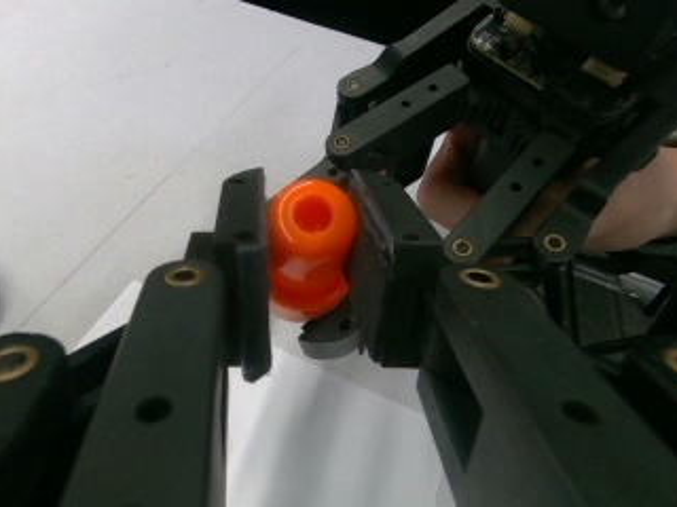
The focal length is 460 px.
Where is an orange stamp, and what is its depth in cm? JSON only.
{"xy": [307, 248], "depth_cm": 9.7}
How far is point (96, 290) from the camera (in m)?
0.199
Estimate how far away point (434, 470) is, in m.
0.168
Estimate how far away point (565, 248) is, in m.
0.111
